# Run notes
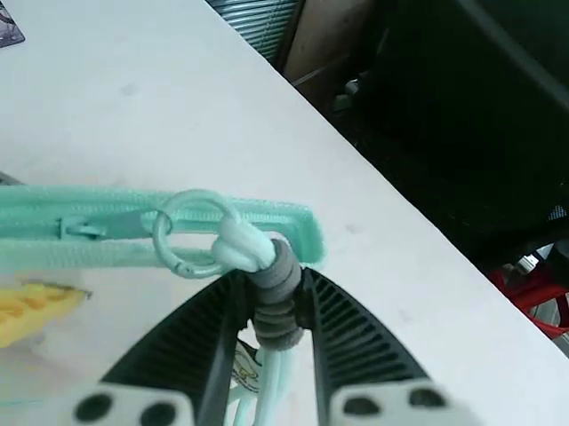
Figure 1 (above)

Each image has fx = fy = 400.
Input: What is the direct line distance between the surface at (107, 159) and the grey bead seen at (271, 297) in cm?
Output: 30.8
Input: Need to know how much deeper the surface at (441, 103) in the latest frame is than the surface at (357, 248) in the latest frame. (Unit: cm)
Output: 18.4
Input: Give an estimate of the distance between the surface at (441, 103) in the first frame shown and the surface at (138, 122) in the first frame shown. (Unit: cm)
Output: 43.5
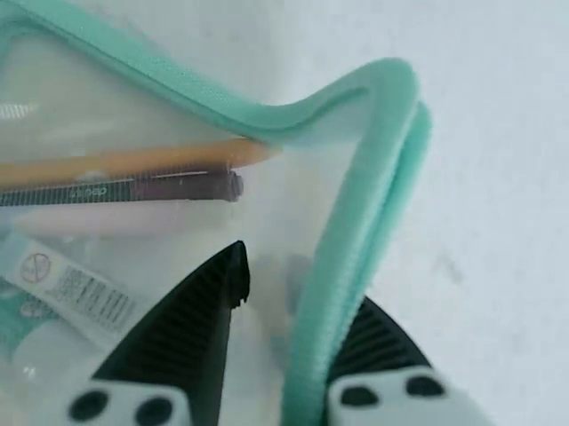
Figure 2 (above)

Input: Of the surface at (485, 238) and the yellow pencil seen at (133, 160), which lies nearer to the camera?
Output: yellow pencil seen at (133, 160)
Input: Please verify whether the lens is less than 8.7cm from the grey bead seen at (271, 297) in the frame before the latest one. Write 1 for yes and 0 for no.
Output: 0
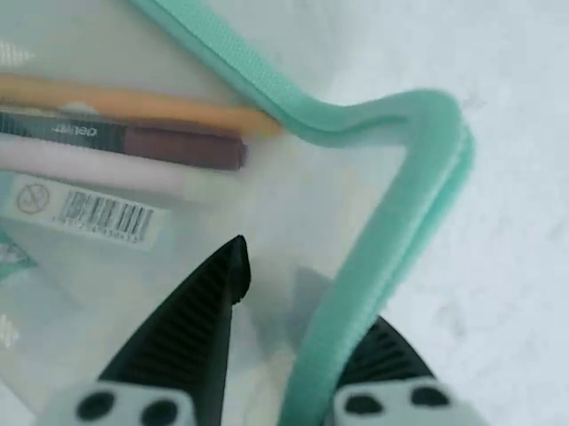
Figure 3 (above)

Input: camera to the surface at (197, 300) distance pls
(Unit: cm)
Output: 10.2
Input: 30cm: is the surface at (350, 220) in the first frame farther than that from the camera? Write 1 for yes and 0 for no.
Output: 1
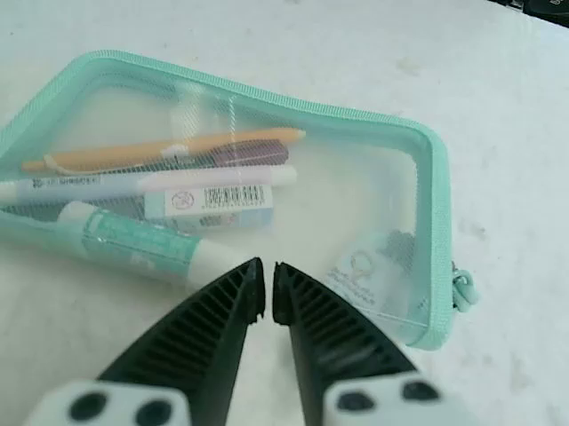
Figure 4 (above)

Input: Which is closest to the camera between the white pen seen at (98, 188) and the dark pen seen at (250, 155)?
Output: white pen
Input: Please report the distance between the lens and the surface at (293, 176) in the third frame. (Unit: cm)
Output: 13.4
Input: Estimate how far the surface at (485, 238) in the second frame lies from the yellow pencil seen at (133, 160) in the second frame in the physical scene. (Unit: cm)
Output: 13.1
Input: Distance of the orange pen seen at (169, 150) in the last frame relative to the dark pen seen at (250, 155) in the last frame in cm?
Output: 4.0
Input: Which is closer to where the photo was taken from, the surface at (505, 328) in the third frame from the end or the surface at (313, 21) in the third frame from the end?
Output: surface at (313, 21) in the third frame from the end
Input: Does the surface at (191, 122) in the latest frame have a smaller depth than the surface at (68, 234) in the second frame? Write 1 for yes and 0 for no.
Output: 0
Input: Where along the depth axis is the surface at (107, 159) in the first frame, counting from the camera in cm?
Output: 37.2
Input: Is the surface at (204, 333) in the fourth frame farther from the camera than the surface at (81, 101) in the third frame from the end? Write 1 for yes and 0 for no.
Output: 0
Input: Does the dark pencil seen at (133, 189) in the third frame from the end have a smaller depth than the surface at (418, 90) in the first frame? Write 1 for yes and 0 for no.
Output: 1
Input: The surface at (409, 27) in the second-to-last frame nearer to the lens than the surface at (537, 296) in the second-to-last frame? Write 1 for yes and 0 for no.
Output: 1
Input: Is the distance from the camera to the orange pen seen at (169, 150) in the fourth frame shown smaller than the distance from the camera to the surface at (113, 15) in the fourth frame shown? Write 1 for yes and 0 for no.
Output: 1
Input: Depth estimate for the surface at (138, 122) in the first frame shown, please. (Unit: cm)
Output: 41.0
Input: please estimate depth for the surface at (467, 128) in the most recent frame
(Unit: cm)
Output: 26.0
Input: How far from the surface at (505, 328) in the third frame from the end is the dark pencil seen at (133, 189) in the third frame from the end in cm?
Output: 15.2
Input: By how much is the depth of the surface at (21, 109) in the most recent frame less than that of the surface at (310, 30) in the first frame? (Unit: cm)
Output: 114.7
